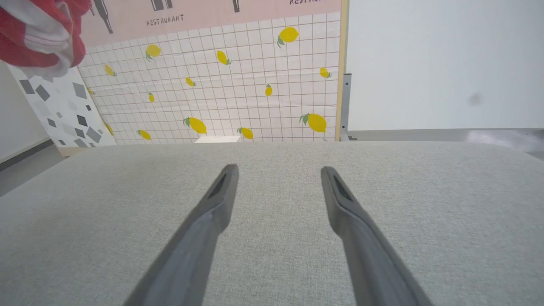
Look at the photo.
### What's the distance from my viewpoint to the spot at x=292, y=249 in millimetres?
~228 mm

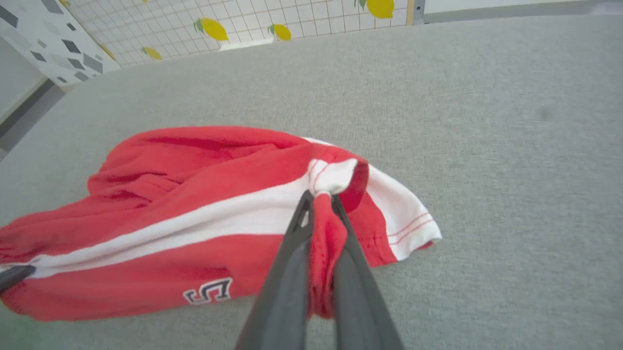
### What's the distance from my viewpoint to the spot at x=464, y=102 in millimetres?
~222 mm

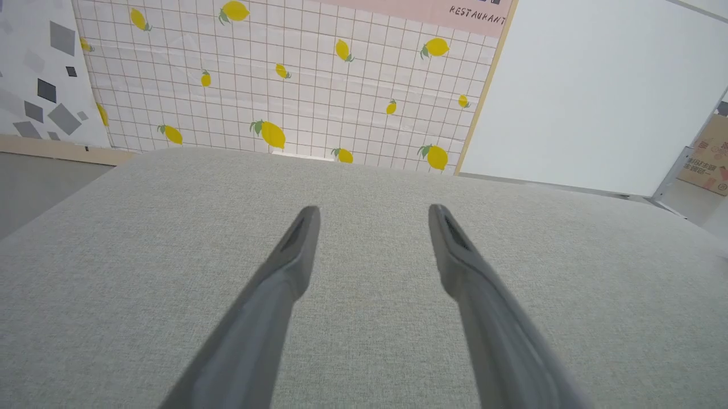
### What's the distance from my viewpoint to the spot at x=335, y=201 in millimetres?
~358 mm

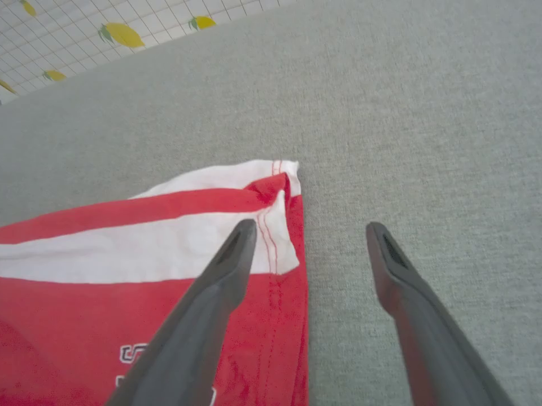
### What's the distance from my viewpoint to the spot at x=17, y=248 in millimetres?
~219 mm

